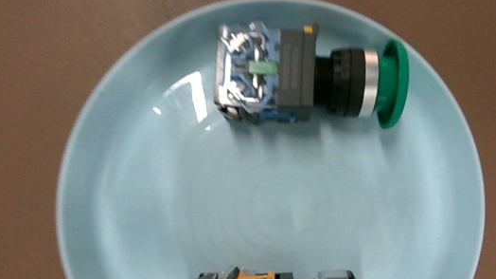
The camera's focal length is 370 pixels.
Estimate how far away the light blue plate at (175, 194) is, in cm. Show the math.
Real span ≈ 18.1 cm
Edge pixels: (60, 177), (481, 172)
Span in pixels = √((481 − 60)² + (177 − 172)²) = 421 px
Distance from the camera = focal length × real span ÷ span in pixels = 370 × 18.1 ÷ 421 = 15.9 cm
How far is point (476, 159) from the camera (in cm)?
16.7
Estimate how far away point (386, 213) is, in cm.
18.1
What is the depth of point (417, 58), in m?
0.163
